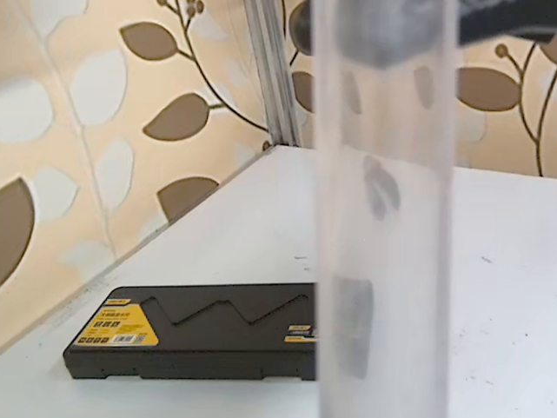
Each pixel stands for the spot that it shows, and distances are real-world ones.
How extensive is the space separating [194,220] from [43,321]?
18.7 centimetres

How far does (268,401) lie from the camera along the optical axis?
18.65 inches

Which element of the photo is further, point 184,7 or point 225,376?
point 184,7

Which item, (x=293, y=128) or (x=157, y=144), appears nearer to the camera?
(x=157, y=144)

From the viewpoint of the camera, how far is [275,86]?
882 mm

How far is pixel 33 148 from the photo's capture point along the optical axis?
2.092ft

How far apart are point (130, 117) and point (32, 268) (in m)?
0.184

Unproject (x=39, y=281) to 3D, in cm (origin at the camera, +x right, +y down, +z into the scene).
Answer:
(-23.5, 6.4, 66.3)

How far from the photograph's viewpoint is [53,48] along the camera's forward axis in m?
0.637

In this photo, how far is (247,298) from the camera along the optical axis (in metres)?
0.544

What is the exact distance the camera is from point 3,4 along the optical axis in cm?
59.3

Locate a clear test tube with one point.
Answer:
[381,212]

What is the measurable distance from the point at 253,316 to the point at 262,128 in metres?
0.429

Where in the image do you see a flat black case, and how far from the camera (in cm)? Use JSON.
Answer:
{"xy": [192, 342], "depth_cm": 51.4}

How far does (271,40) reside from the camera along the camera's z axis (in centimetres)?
86.0

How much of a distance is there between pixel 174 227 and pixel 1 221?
7.08 inches

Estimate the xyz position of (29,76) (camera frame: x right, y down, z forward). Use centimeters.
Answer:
(-23.9, -12.7, 62.2)

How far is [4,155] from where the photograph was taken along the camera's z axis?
2.023 ft

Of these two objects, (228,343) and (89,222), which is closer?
(228,343)
